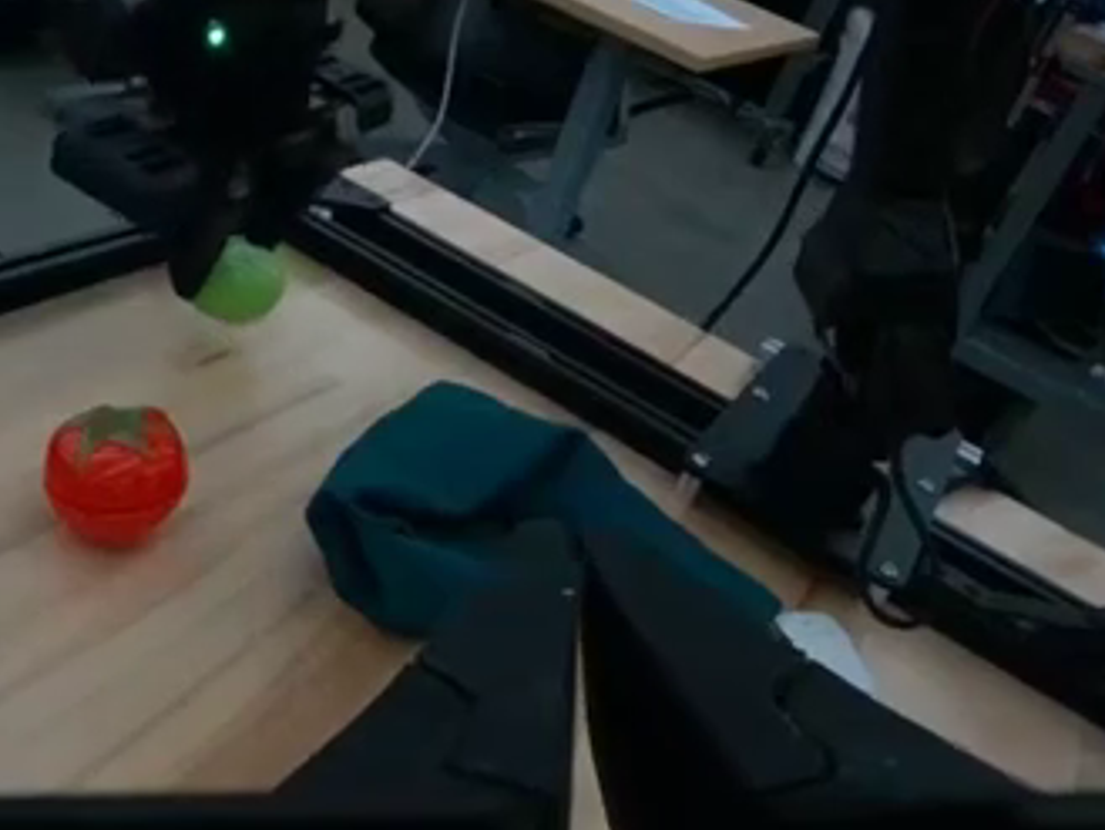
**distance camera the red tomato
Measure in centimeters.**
40.9 cm

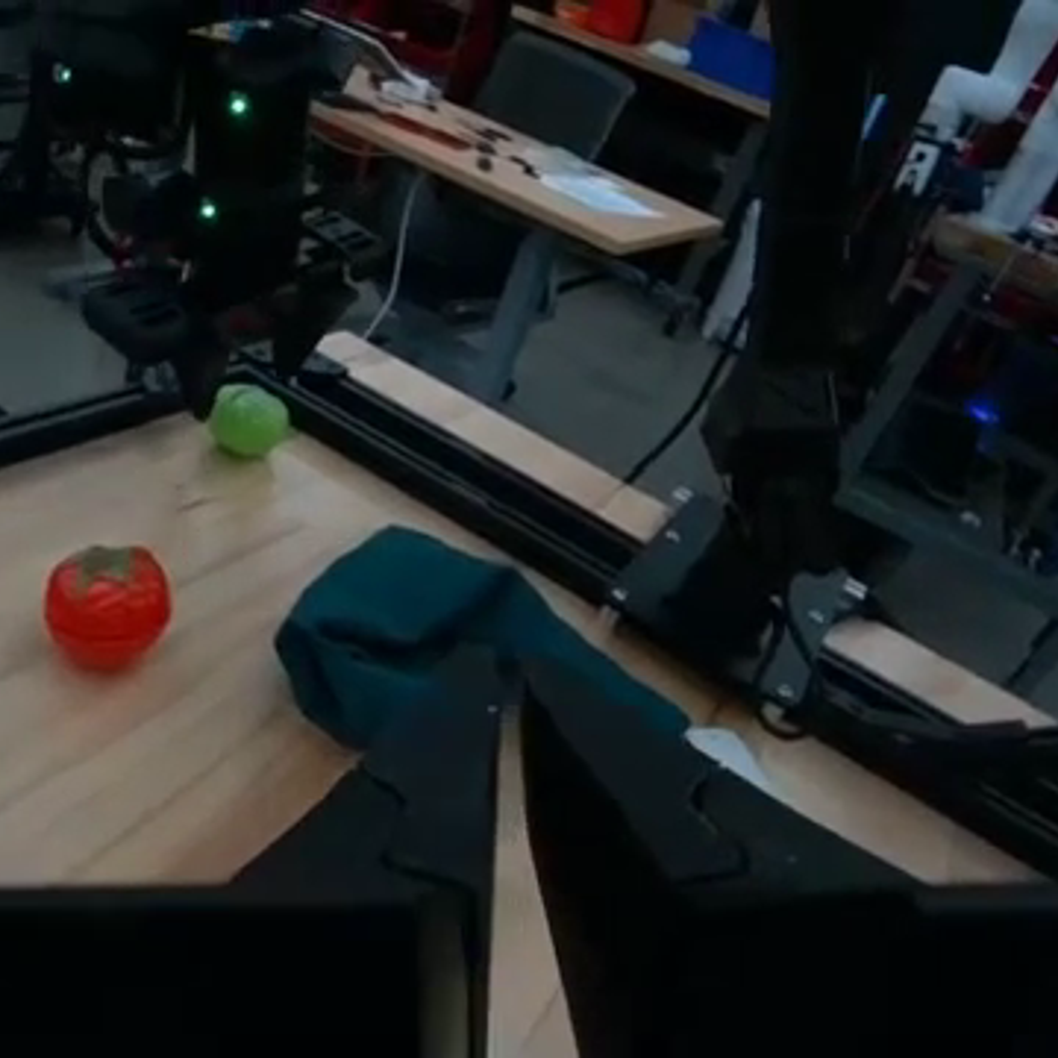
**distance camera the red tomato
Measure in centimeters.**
41.0 cm

